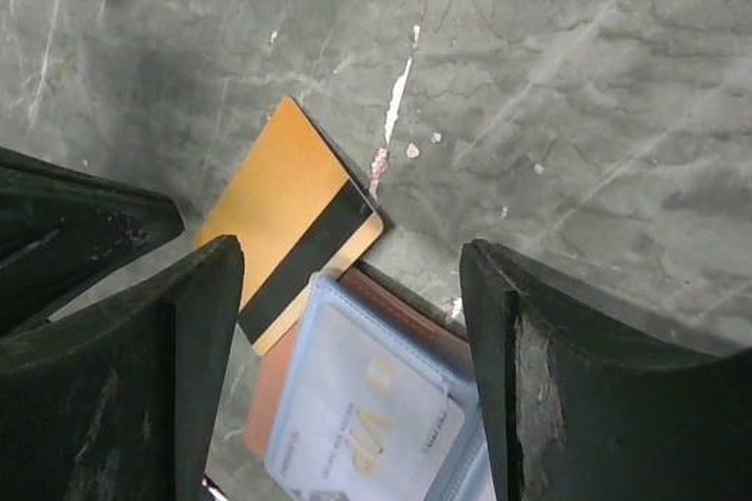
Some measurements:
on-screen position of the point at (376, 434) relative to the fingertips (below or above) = Below
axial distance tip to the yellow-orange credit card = 25 mm
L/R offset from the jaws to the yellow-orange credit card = Left by 20 mm
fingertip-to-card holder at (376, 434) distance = 66 mm
